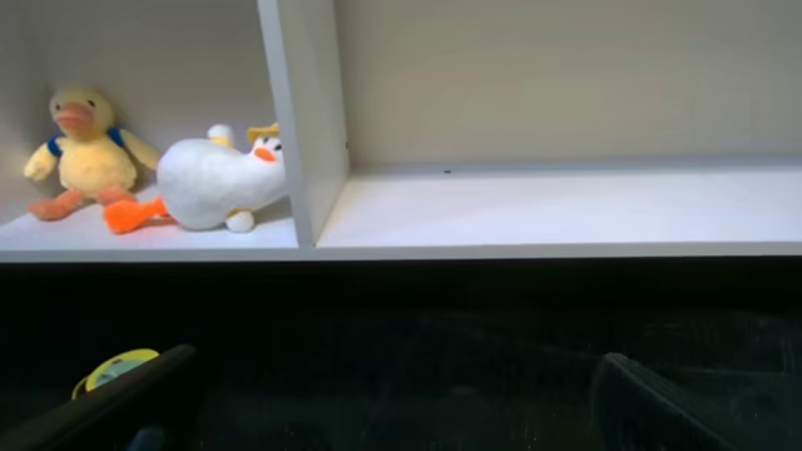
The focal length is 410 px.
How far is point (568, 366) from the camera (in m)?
0.304
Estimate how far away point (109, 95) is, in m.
0.429
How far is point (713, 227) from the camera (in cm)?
31.8
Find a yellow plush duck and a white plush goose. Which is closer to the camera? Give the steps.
Yellow plush duck: at (83, 149), depth ~ 39.6 cm
White plush goose: at (213, 184), depth ~ 32.1 cm
Compare the depths: 32.1 < 39.6
Closer: white plush goose
